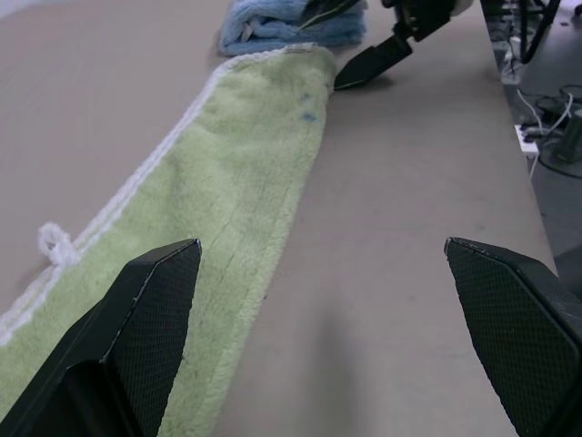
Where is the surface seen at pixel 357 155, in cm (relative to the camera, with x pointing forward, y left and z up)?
(23.4, -4.3, 4.2)

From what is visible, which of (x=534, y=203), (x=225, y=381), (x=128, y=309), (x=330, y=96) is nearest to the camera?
(x=128, y=309)

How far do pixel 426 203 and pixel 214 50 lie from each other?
306 mm

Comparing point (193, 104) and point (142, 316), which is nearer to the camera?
point (142, 316)

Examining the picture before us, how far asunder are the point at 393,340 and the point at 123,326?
0.392 ft

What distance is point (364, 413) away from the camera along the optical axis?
0.133m

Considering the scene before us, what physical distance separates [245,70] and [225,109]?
6.8 cm

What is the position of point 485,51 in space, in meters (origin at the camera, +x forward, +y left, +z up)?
(0.313, -0.172, 0.150)

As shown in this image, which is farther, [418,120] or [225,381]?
[418,120]

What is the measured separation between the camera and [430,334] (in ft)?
0.494

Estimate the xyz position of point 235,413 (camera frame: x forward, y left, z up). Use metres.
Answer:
(0.136, 0.021, -0.074)

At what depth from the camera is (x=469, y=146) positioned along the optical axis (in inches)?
9.09

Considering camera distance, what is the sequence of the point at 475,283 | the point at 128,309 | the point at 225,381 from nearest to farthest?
the point at 128,309 < the point at 475,283 < the point at 225,381

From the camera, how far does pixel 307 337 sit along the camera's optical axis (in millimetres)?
155

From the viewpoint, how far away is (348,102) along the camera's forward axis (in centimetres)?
28.0

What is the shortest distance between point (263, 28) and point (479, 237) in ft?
1.014

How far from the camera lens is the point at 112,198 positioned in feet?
0.758

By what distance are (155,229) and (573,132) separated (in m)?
1.386

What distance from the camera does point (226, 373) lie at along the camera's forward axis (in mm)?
146

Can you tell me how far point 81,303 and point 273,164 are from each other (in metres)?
0.132

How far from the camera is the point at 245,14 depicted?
0.363 meters

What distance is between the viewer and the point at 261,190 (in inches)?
8.36

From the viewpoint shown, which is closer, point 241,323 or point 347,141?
point 241,323
